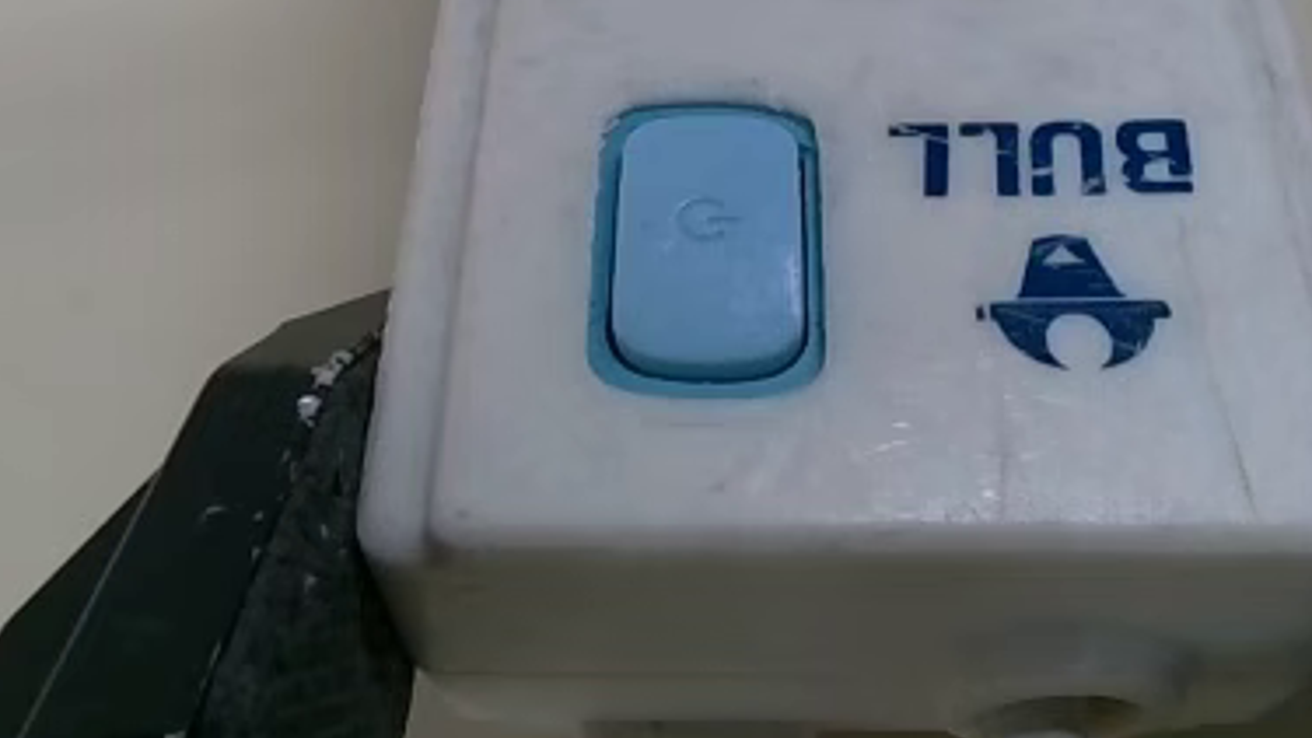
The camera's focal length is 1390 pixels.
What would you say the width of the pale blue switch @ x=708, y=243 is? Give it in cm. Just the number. 1.1
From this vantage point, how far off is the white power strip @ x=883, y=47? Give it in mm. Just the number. 86
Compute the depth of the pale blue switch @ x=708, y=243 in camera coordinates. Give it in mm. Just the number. 78
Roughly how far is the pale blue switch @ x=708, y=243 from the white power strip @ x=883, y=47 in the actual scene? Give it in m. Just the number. 0.018
